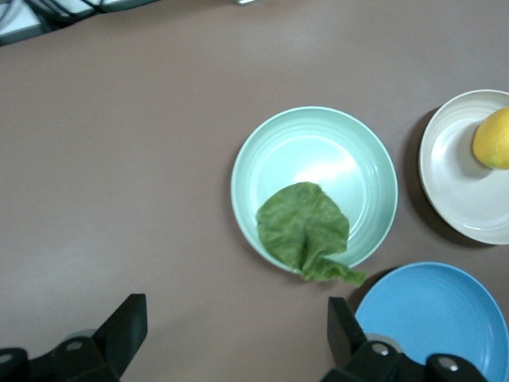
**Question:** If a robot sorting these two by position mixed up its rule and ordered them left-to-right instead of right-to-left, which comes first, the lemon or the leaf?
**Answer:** The leaf.

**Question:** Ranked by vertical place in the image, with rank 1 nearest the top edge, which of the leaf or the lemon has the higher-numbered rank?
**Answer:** The leaf.

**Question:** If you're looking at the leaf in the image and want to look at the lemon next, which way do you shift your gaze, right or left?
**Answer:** Right.

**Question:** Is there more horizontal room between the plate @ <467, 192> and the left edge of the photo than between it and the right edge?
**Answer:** Yes.

